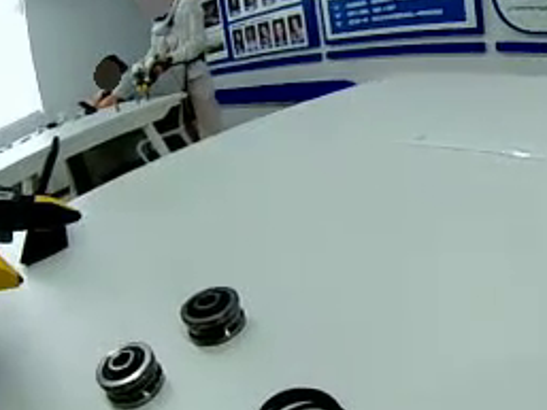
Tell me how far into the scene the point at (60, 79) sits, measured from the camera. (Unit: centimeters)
379.6cm

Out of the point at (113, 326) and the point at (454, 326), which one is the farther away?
the point at (113, 326)

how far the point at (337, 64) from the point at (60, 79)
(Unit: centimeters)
264.3cm

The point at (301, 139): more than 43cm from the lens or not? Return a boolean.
true

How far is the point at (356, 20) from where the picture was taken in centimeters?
259.1cm

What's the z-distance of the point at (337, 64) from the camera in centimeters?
285.1cm

